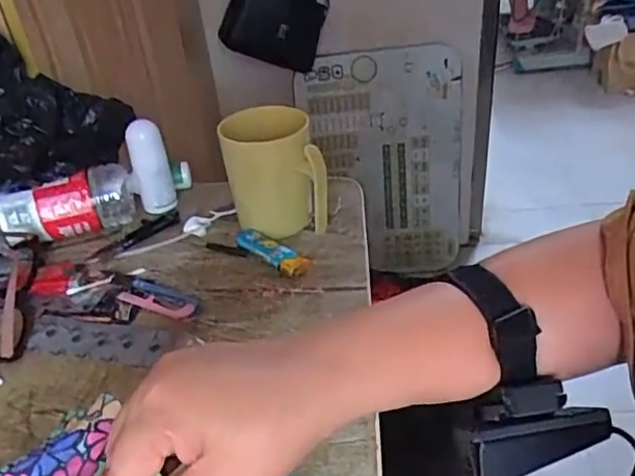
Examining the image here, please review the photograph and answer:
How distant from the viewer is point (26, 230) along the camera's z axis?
1.840 ft

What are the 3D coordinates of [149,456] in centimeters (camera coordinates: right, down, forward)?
(-6.8, 8.8, 23.5)

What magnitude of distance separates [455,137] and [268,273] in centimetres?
114.3

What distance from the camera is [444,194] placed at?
1587mm

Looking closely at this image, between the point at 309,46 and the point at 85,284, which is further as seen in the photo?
the point at 309,46

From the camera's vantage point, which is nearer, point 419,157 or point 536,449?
point 536,449

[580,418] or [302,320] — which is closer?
[580,418]

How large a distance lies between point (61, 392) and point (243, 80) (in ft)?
3.487

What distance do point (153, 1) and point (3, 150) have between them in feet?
1.584

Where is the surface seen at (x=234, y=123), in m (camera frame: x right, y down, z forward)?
(-0.083, -0.114, 0.585)

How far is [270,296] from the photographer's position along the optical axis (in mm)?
504

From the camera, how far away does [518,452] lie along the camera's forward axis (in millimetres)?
279

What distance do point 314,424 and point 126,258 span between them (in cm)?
37.1

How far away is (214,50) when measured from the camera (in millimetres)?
1325

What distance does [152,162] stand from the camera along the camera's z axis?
0.602 m

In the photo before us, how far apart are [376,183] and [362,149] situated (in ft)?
0.337

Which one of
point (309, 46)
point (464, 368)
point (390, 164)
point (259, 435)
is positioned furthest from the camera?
point (390, 164)

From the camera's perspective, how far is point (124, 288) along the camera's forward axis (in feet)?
1.702

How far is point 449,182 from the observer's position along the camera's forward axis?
159.1 centimetres

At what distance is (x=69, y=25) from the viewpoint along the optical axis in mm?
672

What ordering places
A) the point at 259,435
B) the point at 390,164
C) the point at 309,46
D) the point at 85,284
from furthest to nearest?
the point at 390,164
the point at 309,46
the point at 85,284
the point at 259,435

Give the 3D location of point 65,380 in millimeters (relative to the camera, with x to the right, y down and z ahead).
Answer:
(-191, 108, 440)

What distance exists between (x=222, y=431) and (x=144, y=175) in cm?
42.2
